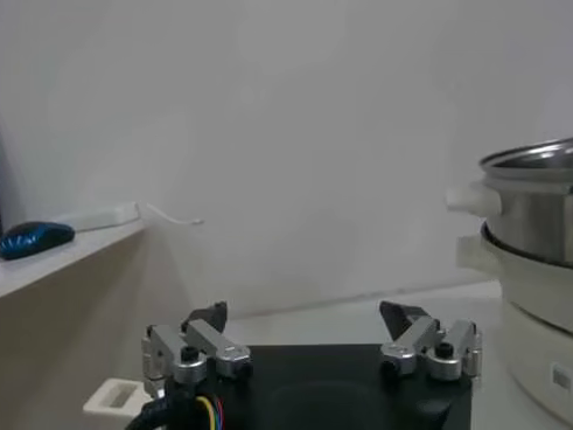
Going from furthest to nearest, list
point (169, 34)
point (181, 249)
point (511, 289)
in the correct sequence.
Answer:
point (181, 249) > point (169, 34) > point (511, 289)

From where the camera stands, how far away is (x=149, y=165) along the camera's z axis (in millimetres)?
651

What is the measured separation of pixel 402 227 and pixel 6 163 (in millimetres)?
698

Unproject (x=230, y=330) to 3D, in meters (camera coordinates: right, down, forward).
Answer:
(-0.095, 0.194, 0.646)

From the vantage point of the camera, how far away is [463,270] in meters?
0.636

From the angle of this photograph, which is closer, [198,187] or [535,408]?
[535,408]

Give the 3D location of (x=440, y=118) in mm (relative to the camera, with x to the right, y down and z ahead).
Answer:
(241, -150, 600)

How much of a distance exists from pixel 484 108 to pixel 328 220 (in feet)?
0.979

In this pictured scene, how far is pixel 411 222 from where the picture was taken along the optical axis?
634 millimetres

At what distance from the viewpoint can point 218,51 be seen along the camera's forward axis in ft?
1.999

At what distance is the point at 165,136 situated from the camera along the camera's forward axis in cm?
64.1

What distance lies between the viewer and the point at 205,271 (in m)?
0.679

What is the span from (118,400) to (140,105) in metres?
0.465

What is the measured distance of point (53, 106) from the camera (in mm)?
648

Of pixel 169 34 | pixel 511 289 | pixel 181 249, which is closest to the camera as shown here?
pixel 511 289

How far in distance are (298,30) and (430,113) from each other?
242mm

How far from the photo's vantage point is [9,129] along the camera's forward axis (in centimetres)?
66.1

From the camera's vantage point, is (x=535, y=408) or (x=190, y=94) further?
(x=190, y=94)

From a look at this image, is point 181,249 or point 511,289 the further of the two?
point 181,249

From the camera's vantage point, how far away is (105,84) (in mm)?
634

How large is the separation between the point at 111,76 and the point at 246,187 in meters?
0.288

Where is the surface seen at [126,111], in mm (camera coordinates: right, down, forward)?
(-267, -172, 638)

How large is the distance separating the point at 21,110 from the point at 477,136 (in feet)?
2.496
